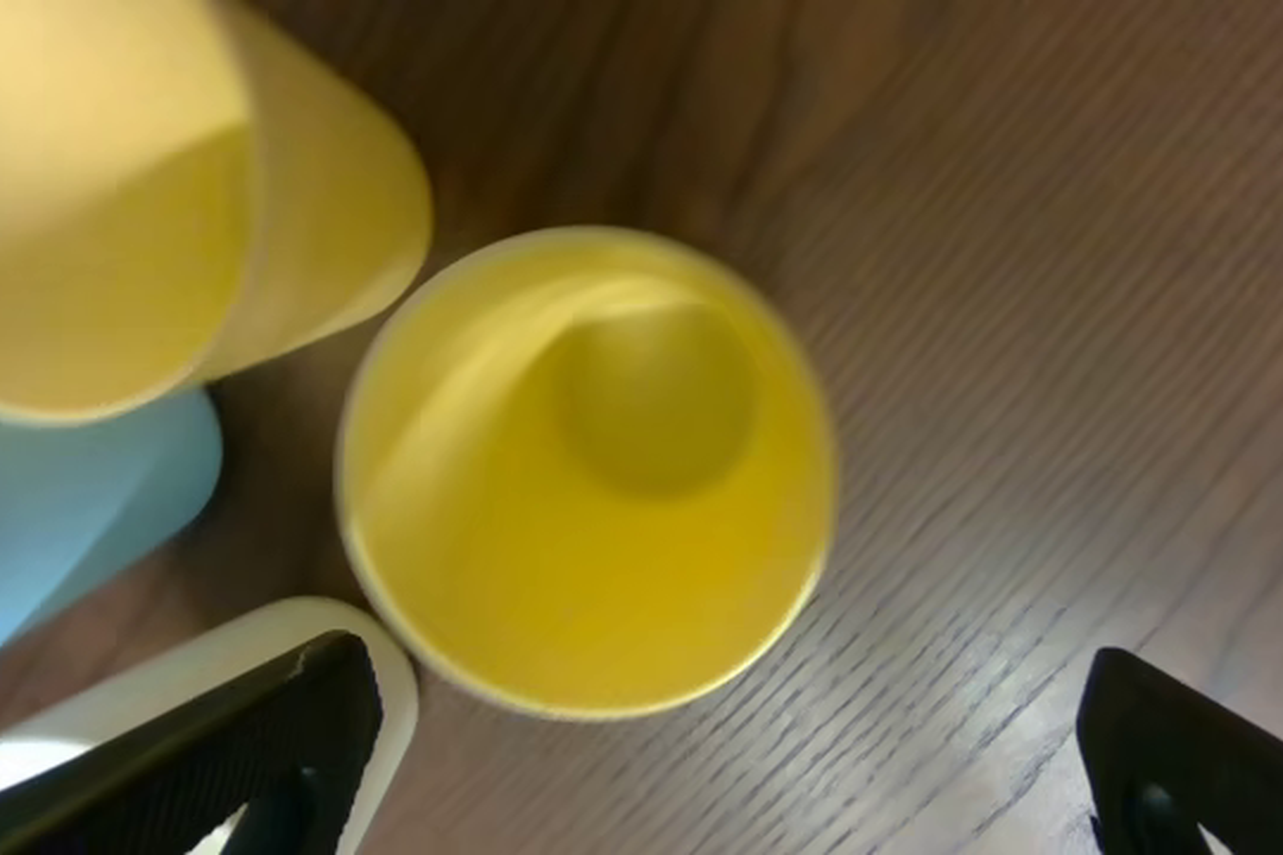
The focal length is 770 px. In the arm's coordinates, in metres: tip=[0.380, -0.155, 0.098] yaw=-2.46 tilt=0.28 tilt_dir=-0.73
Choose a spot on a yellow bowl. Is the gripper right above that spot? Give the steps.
Yellow bowl: pixel (590, 450)
Where the gripper would land: (728, 590)
Offset right in the image ≈ -0.038 m
Offset up in the image ≈ 0.012 m
Image right, in the arm's axes = (cos(yaw), sin(yaw)) = (cos(-2.46), sin(-2.46)) = (-0.777, -0.630)
Image up, in the arm's axes = (-sin(yaw), cos(yaw)) = (0.630, -0.777)
Move = offset right * image right + offset up * image up = -0.038 * (-0.777, -0.630) + 0.012 * (0.630, -0.777) = (0.037, 0.015) m
Target = tip + move = (0.380, -0.155) + (0.037, 0.015) = (0.417, -0.140) m
Length of the move = sqrt(0.037^2 + 0.015^2) = 0.040 m
Lined up (within 0.02 m)? 0.040 >= 0.02, so no
